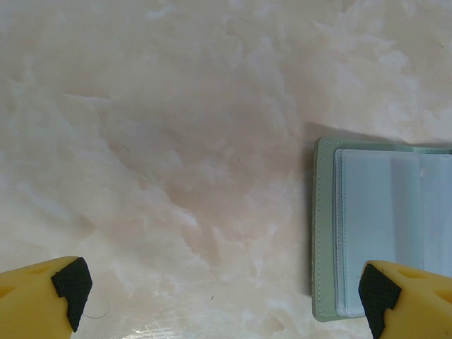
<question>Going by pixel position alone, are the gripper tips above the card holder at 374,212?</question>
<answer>No</answer>
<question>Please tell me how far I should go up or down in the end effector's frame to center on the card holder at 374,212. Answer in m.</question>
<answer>Down: 0.02 m</answer>
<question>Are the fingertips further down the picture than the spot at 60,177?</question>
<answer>Yes</answer>
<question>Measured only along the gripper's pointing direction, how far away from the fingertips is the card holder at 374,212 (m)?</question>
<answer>~0.07 m</answer>
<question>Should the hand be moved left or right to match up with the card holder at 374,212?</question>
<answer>Right</answer>
